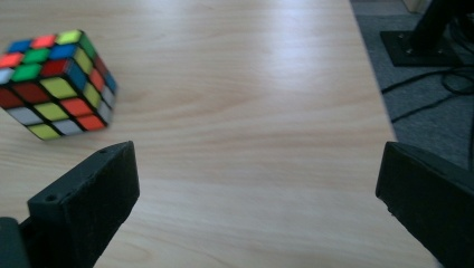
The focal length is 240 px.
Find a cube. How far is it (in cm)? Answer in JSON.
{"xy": [53, 84], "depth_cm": 16.1}
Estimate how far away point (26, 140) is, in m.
0.198
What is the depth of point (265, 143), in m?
0.175
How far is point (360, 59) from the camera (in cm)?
22.2
